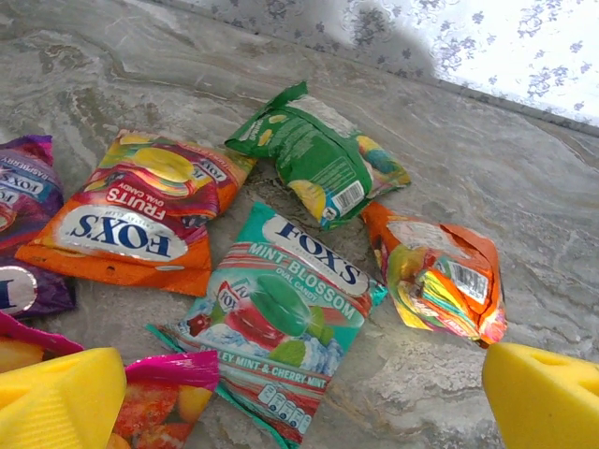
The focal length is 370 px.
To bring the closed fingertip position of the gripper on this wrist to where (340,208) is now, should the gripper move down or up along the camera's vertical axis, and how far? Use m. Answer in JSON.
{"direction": "up", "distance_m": 0.049}

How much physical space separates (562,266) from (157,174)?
0.388 meters

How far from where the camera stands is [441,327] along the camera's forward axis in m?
0.258

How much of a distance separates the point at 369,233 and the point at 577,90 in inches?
13.82

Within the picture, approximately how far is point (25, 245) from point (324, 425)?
25.1 centimetres

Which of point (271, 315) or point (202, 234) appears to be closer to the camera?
point (271, 315)

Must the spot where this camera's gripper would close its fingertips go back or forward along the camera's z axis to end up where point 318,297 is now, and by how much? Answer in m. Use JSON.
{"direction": "forward", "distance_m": 0.175}

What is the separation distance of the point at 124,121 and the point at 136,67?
81 millimetres

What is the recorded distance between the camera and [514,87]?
0.464m

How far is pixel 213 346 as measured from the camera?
237 mm

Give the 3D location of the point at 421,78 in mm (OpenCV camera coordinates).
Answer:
(161, -195, 483)

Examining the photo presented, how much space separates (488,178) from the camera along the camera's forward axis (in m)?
0.400

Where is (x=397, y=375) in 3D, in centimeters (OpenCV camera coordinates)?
(7.5, 11.8, 28.4)

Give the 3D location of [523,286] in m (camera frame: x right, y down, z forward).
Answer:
(0.209, 0.058, 0.339)

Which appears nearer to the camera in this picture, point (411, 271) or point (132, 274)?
point (411, 271)

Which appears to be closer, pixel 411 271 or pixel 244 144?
pixel 411 271

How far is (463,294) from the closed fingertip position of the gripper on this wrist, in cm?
16.9

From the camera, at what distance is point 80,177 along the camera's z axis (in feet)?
1.073

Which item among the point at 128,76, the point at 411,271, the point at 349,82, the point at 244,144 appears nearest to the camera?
the point at 411,271

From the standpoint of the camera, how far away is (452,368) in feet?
0.959

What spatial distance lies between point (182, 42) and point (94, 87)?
0.119 metres

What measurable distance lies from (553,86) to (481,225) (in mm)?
234

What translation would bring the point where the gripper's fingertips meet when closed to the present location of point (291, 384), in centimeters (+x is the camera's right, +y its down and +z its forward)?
(-0.7, 7.0, 14.6)

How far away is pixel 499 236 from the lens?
0.364m

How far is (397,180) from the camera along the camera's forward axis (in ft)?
1.194

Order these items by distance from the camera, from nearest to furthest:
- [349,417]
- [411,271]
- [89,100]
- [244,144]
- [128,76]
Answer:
1. [411,271]
2. [349,417]
3. [244,144]
4. [89,100]
5. [128,76]

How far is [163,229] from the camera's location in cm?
28.3
